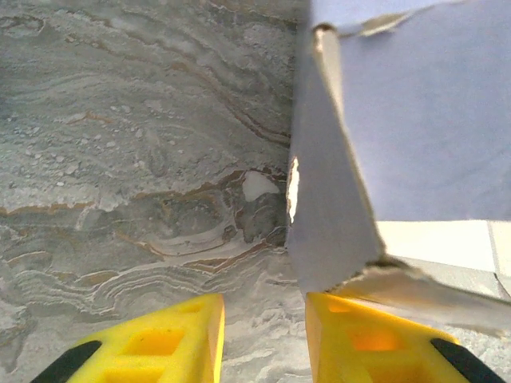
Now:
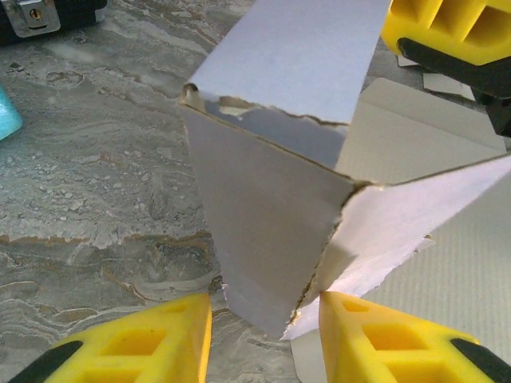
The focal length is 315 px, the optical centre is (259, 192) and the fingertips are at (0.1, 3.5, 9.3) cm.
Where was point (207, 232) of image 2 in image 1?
[212, 185]
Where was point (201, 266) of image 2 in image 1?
[212, 217]
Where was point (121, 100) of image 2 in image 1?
[95, 48]
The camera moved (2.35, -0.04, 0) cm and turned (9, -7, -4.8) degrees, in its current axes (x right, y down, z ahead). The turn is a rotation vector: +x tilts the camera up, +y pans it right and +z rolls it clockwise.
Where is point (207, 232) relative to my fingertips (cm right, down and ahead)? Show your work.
Same point in image 1: (212, 185)
Lens distortion: small
Without the rotation = (212, 185) rotated by (-9, 7, 4.8) degrees = (249, 232)
Parallax in x = 249 - 207 = 42 px
Pixels from centre = 249 - 259 = -10 px
Depth = (focal length × move right - pixels from centre × move ahead) / parallax = (315 × 2.35 - (-10) × 0) / 42 = (740.25 - 0) / 42 = 740.25 / 42 = 17.6 cm
Right of the camera = (x - centre x) × depth / focal length = (207 - 259) × 17.6 / 315 = -2.9 cm
Down from the camera = (y - centre y) × depth / focal length = (232 - 192) × 17.6 / 315 = 2.2 cm
From the fingertips = (right, down, depth) - fingertips = (-2.9, 2.2, 17.6) - (0.1, 3.5, 9.3) = (-3.0, -1.3, 8.3) cm
Would the fingertips close on that exact spot? no
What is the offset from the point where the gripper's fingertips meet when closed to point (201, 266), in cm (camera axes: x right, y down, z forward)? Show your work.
Same point in image 1: (212, 217)
Lens distortion: small
Without the rotation = (212, 217) rotated by (-9, 7, 4.8) degrees = (246, 265)
Parallax in x = 246 - 201 = 45 px
Pixels from centre = 246 - 259 = -13 px
Depth = (focal length × move right - pixels from centre × move ahead) / parallax = (315 × 2.35 - (-13) × 0) / 45 = (740.25 - 0) / 45 = 740.25 / 45 = 16.4 cm
Right of the camera = (x - centre x) × depth / focal length = (201 - 259) × 16.4 / 315 = -3.0 cm
Down from the camera = (y - centre y) × depth / focal length = (266 - 192) × 16.4 / 315 = 3.9 cm
From the fingertips = (right, down, depth) - fingertips = (-3.0, 3.9, 16.4) - (0.1, 3.5, 9.3) = (-3.1, 0.4, 7.1) cm
Would the fingertips close on that exact spot? no
